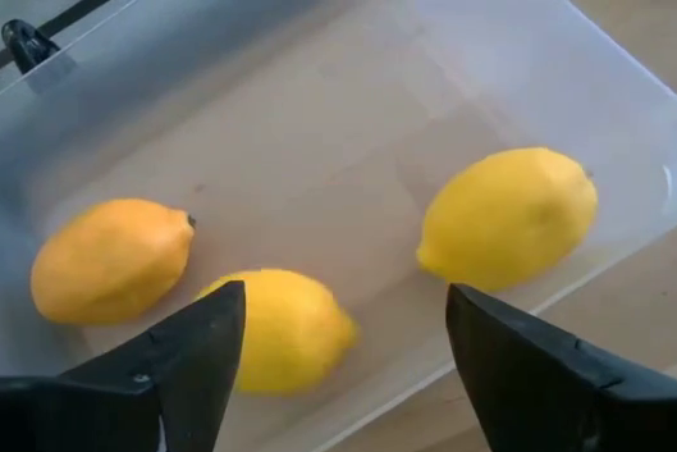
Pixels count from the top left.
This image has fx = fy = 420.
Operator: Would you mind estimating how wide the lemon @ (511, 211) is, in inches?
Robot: 2.5 inches
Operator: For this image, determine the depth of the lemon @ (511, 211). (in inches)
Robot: 5.6 inches
